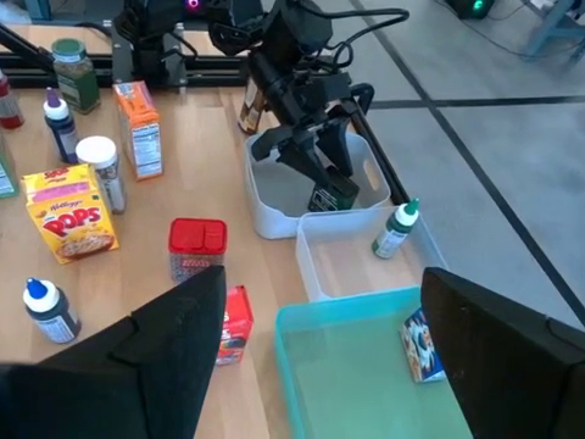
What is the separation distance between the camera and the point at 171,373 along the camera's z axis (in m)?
0.07

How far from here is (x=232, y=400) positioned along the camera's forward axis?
1.447 feet

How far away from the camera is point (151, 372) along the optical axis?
62 millimetres

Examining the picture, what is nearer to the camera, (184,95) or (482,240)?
(184,95)

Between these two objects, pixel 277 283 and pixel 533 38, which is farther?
pixel 533 38

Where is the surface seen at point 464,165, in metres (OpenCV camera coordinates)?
(0.927, -0.293, 2.125)

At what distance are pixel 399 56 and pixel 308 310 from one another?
2.60 m

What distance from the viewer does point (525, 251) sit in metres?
1.84

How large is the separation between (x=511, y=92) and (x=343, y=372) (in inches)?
111.62

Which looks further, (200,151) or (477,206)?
(477,206)

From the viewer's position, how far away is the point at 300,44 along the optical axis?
1.525 feet

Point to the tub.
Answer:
[279, 195]

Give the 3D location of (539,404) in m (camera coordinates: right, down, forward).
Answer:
(0.040, 0.030, 0.064)

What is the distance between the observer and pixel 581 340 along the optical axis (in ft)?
0.22

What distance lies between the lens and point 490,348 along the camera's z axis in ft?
0.25

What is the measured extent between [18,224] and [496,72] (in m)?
3.10

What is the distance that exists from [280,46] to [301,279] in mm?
303

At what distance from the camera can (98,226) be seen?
466 mm
